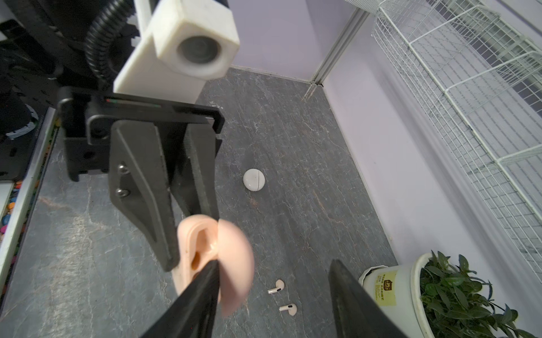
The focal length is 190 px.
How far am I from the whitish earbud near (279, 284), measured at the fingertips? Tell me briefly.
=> Close to 30.9 cm.
